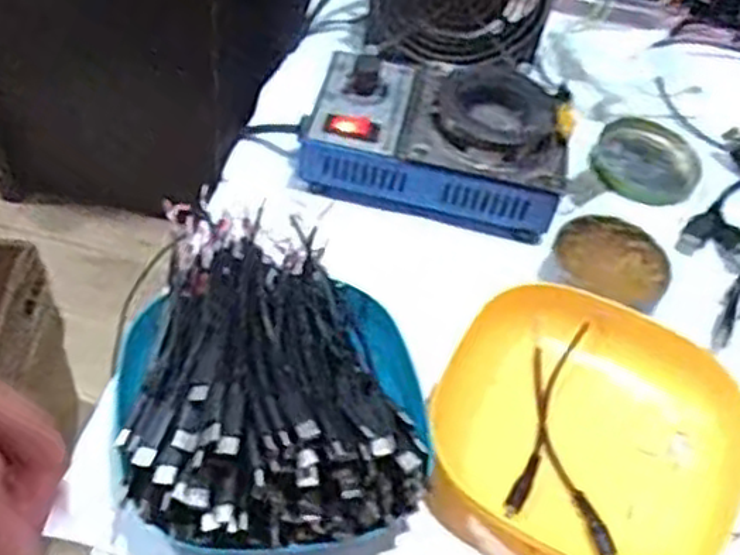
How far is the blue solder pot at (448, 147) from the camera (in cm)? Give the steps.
Edges: (313, 108), (566, 168)
True span ≈ 15.5 cm
Span in the image = √((566 − 313)² + (168 − 108)²) = 260 px
Focal length ≈ 910 px
Distance = focal length × true span ÷ span in the image = 910 × 15.5 ÷ 260 = 54.2 cm
